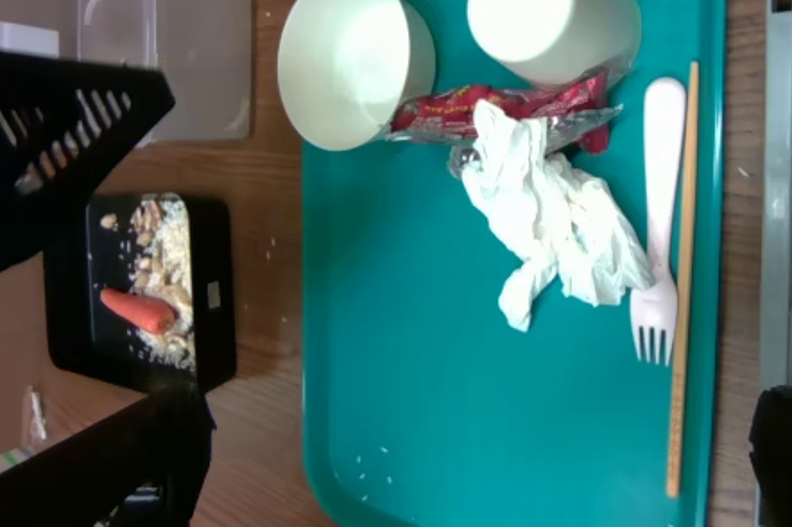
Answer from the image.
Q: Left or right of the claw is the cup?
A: Right
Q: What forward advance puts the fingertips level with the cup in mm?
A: 209 millimetres
